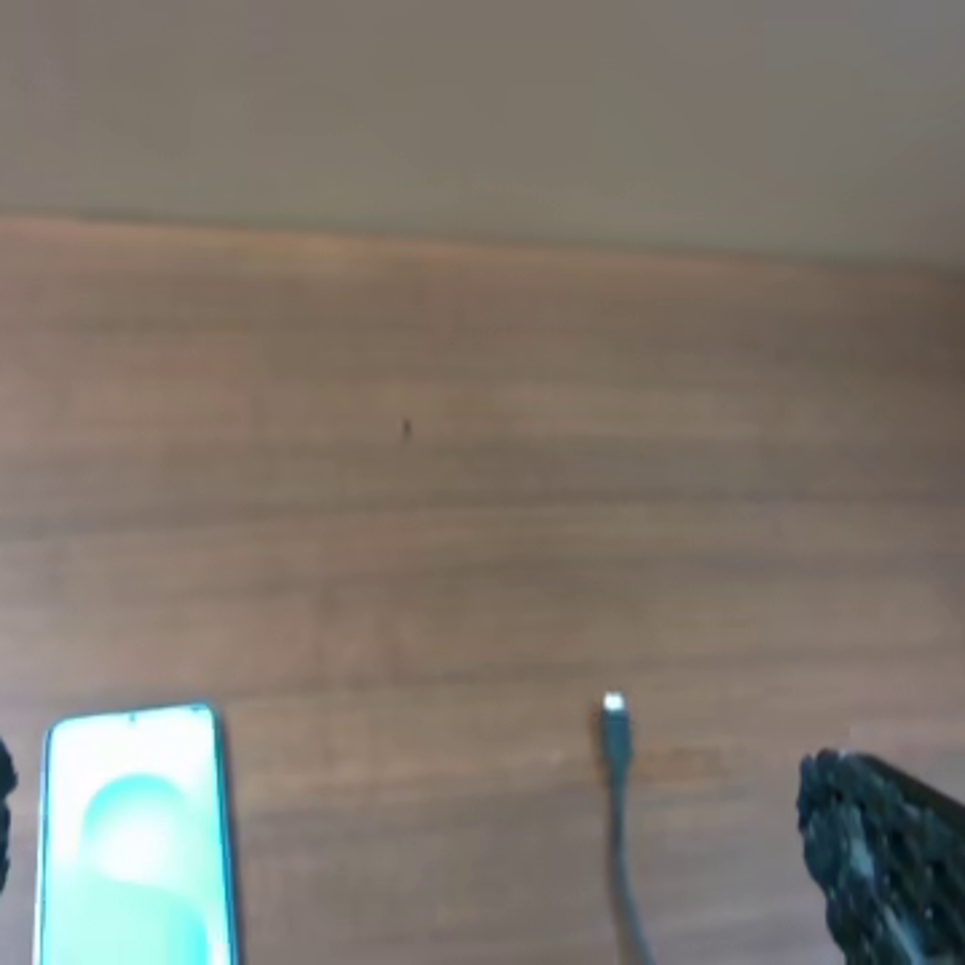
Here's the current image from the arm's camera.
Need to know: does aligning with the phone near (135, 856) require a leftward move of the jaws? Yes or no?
Yes
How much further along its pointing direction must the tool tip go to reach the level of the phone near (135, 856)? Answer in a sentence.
The approach-axis offset between the TCP and the phone near (135, 856) is 6.6 in.
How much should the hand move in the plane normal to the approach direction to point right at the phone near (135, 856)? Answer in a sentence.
Aligning the claw with the phone near (135, 856) in the gripper frame takes 4.4 in left and 8.1 in down.
